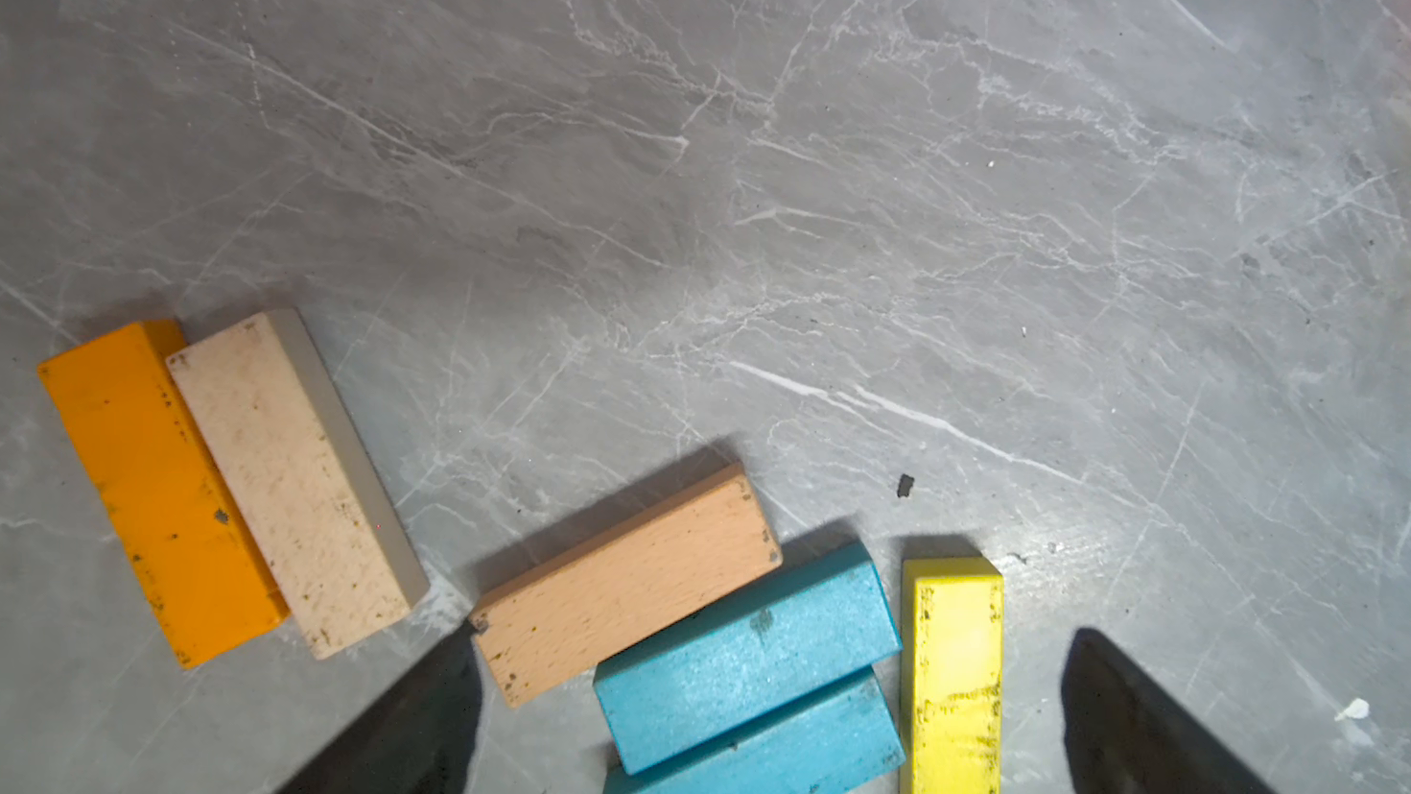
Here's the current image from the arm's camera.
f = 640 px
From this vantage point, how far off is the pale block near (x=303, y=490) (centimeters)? 17.8 cm
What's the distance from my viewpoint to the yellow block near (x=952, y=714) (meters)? 0.202 m
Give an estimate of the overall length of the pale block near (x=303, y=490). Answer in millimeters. 88 mm
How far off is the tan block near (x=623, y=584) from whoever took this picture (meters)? 0.188 m
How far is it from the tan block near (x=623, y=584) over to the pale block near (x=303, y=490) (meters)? 0.091 m
